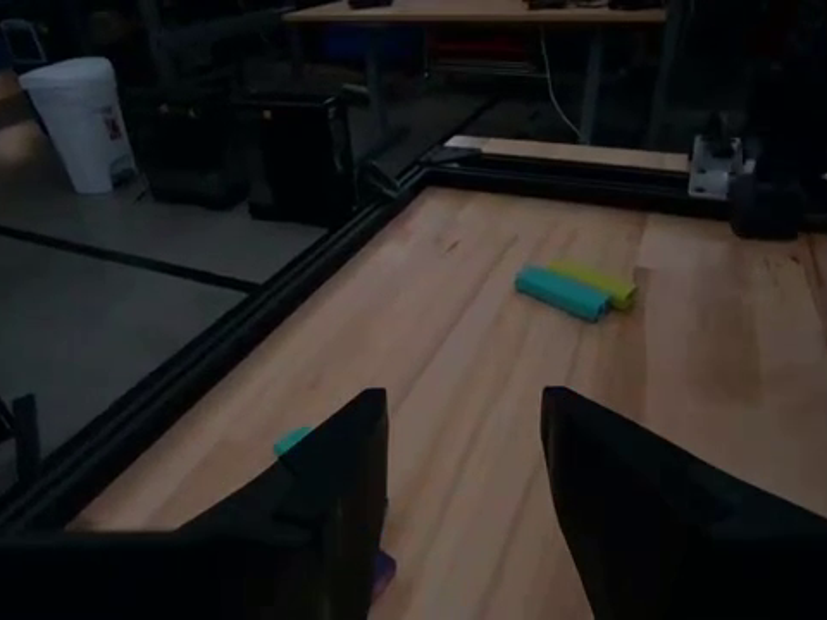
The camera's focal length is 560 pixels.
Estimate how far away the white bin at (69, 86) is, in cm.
290.7
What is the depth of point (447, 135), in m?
3.169
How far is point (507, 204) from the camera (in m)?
0.608
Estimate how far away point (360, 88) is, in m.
3.588
